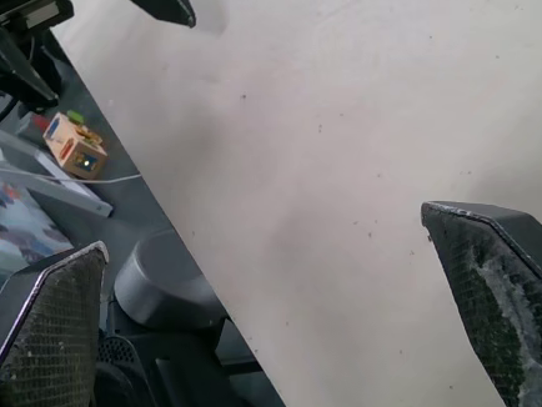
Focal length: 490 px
Between the spot at column 212, row 171 and the spot at column 344, row 403, which is at greater depth?
The spot at column 212, row 171
depth of the spot at column 538, row 161
Report lengths in cm.
13.4 cm
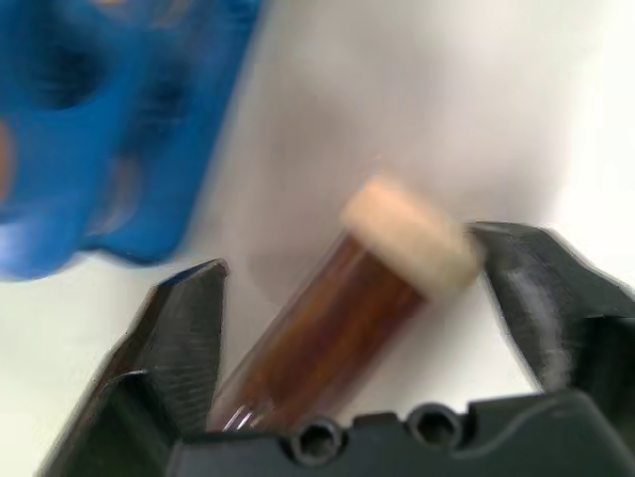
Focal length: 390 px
Between the spot at column 134, row 365 and the spot at column 208, row 180, which is at greater depth?
The spot at column 208, row 180
depth of the spot at column 173, row 434
Report lengths in cm.
6.5 cm
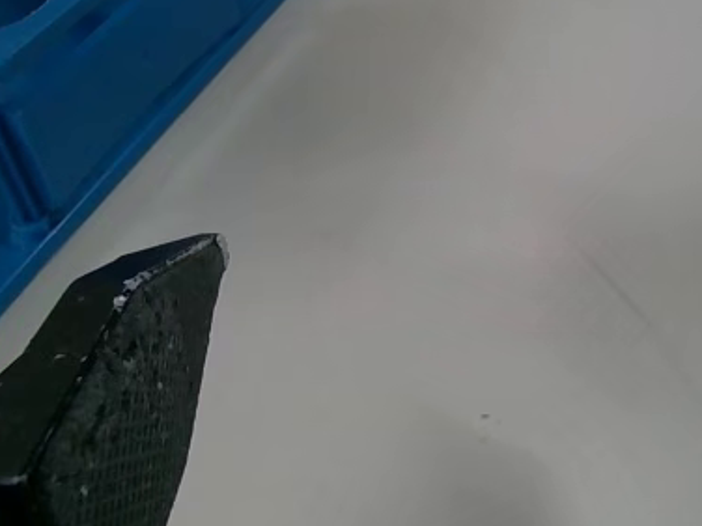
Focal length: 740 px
Between the spot at column 73, row 331 and the spot at column 413, row 422, which is at greater depth?
The spot at column 413, row 422
depth of the spot at column 116, row 163
Report lengths in cm.
16.8 cm
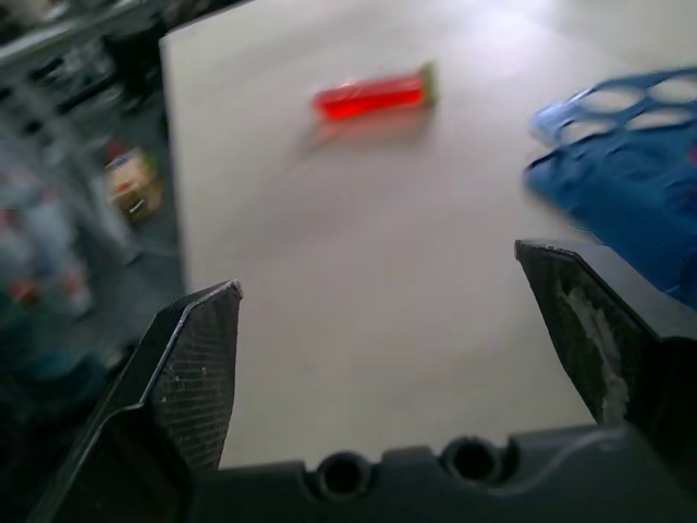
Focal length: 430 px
Between the spot at column 689, row 239 and the spot at column 172, row 67, which is at greater depth?
The spot at column 172, row 67
depth of the spot at column 572, row 260
Report lengths in cm.
8.0 cm
